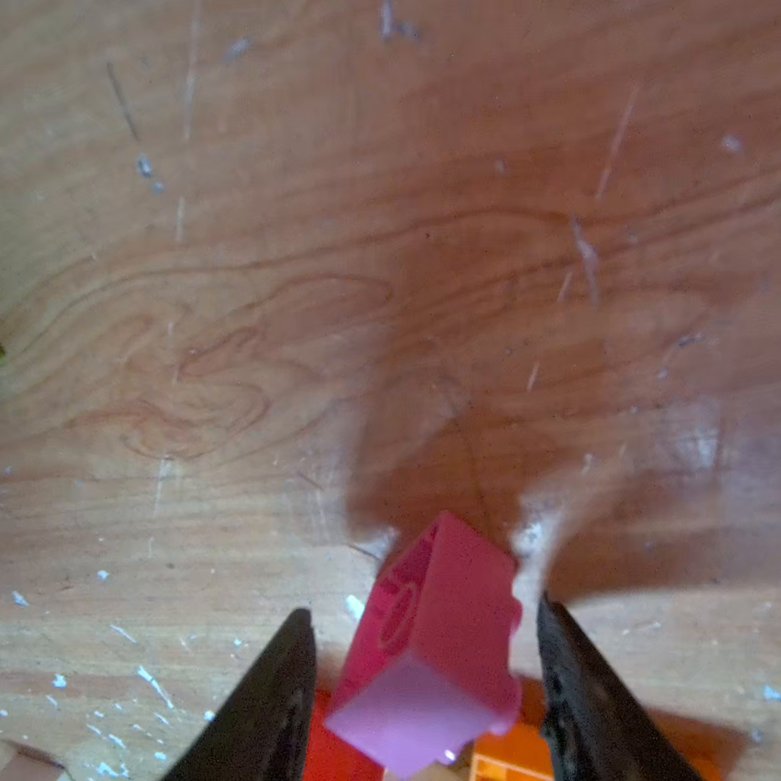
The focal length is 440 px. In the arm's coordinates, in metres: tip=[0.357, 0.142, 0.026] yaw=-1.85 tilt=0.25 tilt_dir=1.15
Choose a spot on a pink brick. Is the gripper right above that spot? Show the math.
Pink brick: pixel (429, 690)
Going straight down, the gripper lands at: (429, 629)
Error right in the image ~ 0.004 m
Error up in the image ~ 0.014 m (measured in the arm's xy plane; from this camera angle, the point appears below the landing spot)
Image right, in the arm's axes = (cos(yaw), sin(yaw)) = (cos(-1.85), sin(-1.85)) = (-0.276, -0.961)
Image up, in the arm's axes = (-sin(yaw), cos(yaw)) = (0.961, -0.276)
Move = error right * image right + error up * image up = 0.004 * (-0.276, -0.961) + 0.014 * (0.961, -0.276) = (0.012, -0.008) m
Target = tip + move = (0.357, 0.142) + (0.012, -0.008) = (0.369, 0.134) m
Length of the move = sqrt(0.012**2 + (-0.008)**2) = 0.014 m
Lined up (within 0.02 m)? 0.014 < 0.02, so yes
